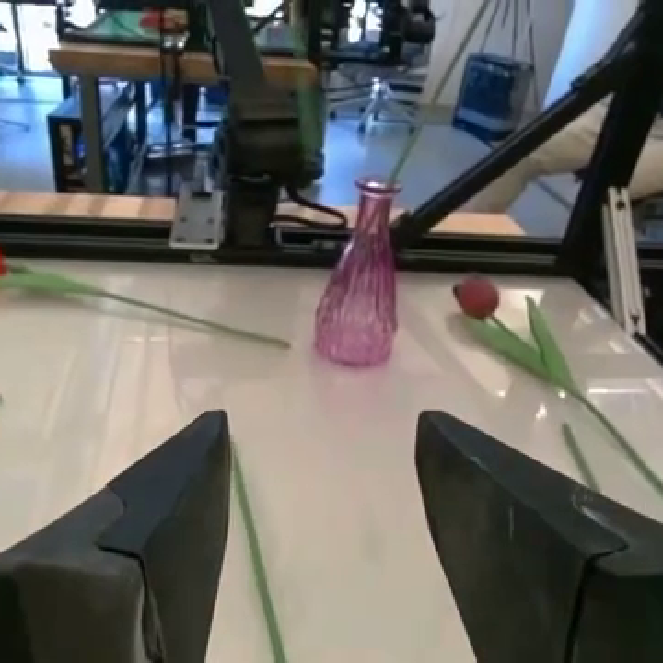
On which side, left or right, of the fingers is the pink vase at pixel column 356, row 293?
Right, no doubt.
Quick check: fingertips to the pink vase at pixel column 356, row 293, along the approach axis, how far?
14 in forward.
